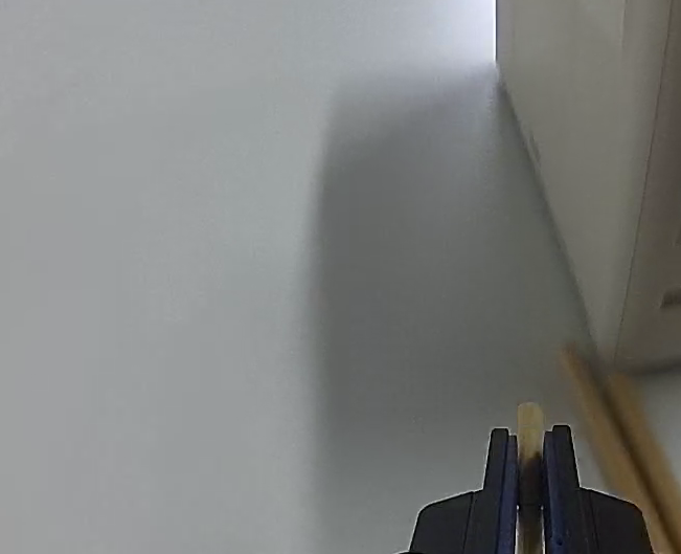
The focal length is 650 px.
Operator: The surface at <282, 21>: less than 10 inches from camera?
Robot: no
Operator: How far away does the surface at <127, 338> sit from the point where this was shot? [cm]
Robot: Relative to the camera, the surface at <127, 338> sits at a depth of 21.6 centimeters.
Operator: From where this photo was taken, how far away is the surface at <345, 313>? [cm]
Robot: The distance between the lens and the surface at <345, 313> is 20.4 centimeters.
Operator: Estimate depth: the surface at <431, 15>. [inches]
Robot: The surface at <431, 15> is at a depth of 13.7 inches.
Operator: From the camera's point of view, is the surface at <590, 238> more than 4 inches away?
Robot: yes
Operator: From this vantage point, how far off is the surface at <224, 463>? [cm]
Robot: From the lens, the surface at <224, 463> is about 17.5 centimeters away.
